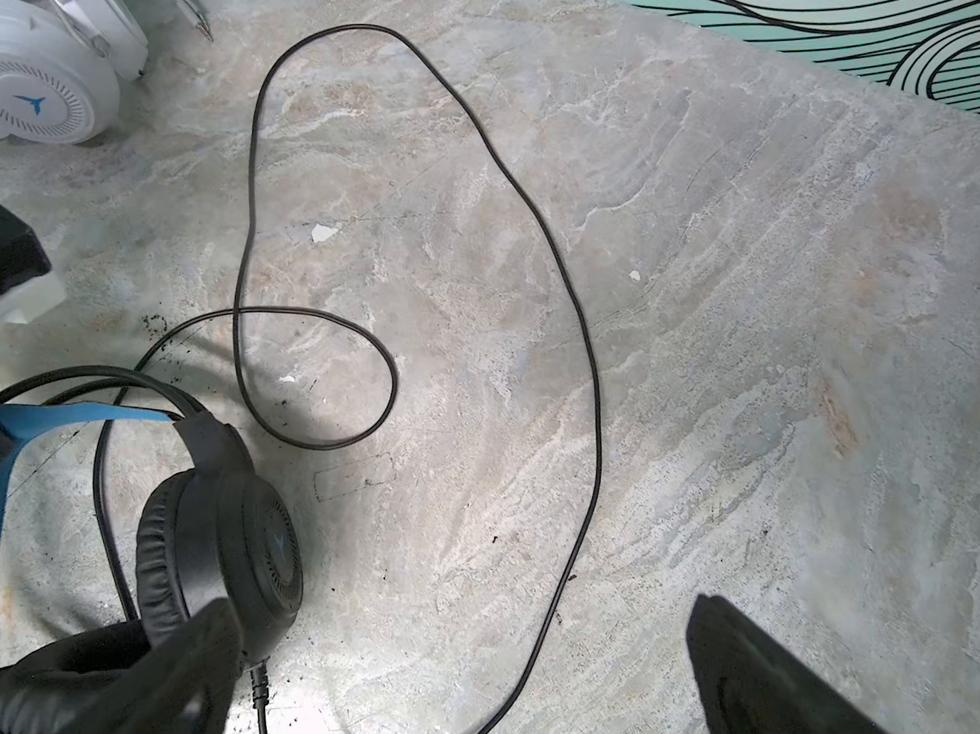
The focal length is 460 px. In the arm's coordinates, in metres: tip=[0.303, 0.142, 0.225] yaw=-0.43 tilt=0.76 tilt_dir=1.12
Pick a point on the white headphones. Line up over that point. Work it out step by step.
White headphones: at (30, 68)
Spot straight below the gripper: (451, 543)
Error right in the picture: about -0.287 m
Error up in the picture: about 0.291 m
Picture right, in the arm's axes = (cos(yaw), sin(yaw)) = (cos(-0.43), sin(-0.43)) = (0.909, -0.417)
Picture up, in the arm's axes = (-sin(yaw), cos(yaw)) = (0.417, 0.909)
Move = error right * picture right + error up * picture up = -0.287 * (0.909, -0.417) + 0.291 * (0.417, 0.909) = (-0.140, 0.384) m
Goal = tip + move = (0.303, 0.142) + (-0.140, 0.384) = (0.163, 0.526) m
Distance to move = sqrt((-0.140)^2 + 0.384^2) = 0.409 m
Lined up before the move (within 0.02 m)? 0.409 >= 0.02, so no
